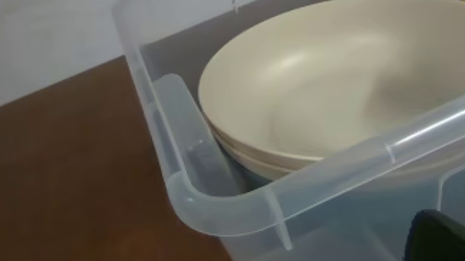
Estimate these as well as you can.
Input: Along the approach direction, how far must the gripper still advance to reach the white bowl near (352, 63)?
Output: Approximately 27.4 cm.
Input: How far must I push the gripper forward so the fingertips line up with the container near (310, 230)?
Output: It's 7.7 cm.
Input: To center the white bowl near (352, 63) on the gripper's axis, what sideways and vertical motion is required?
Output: It's 13.2 cm right and 8.8 cm down in the gripper's frame.
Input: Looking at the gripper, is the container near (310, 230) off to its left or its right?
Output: Hmm, right.
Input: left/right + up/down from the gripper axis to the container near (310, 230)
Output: The in-plane displacement from the gripper axis to the container near (310, 230) amounts to 5.2 cm right and 7.4 cm down.
